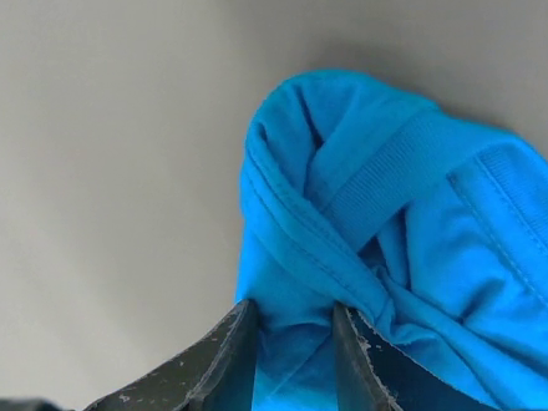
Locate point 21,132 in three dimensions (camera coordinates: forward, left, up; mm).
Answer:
(185, 91, 26)

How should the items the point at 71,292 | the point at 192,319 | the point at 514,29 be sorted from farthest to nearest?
the point at 71,292, the point at 192,319, the point at 514,29

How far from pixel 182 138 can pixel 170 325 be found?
71mm

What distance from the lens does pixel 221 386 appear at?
0.08 metres

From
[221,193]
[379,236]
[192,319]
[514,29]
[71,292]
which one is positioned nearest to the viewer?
[514,29]

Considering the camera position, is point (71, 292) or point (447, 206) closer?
point (447, 206)

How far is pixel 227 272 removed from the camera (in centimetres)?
16.4

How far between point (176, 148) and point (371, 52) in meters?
0.07

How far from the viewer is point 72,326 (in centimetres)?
20.6

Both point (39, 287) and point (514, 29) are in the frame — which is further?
point (39, 287)

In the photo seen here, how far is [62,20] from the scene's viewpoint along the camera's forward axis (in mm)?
163

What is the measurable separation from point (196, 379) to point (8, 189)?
0.15m

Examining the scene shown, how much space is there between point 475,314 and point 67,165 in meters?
0.14

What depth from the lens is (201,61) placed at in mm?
147

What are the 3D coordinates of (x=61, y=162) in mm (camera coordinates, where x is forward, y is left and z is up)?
(181, 76, 15)

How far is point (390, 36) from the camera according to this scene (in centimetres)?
12.3

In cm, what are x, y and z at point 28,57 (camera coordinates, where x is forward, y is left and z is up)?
(17.4, 8.3, 5.0)

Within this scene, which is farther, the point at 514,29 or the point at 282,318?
the point at 282,318

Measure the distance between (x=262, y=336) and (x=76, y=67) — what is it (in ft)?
0.35

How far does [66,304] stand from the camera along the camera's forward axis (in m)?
0.20

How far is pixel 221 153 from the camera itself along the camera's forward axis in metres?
0.15

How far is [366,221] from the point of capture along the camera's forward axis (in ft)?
0.42

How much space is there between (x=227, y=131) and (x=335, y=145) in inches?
1.45
